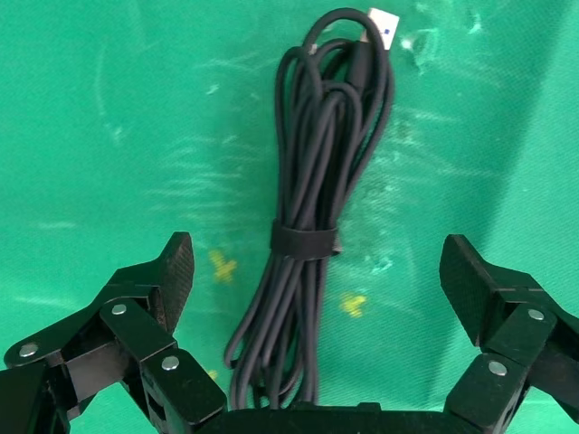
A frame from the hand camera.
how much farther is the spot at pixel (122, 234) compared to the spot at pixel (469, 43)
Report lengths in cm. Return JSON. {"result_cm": 3.5}
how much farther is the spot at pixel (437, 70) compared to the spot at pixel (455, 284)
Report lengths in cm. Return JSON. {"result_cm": 3.0}
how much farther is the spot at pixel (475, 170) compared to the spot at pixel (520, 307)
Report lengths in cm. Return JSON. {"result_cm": 7.9}
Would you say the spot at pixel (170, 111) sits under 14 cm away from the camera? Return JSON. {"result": false}
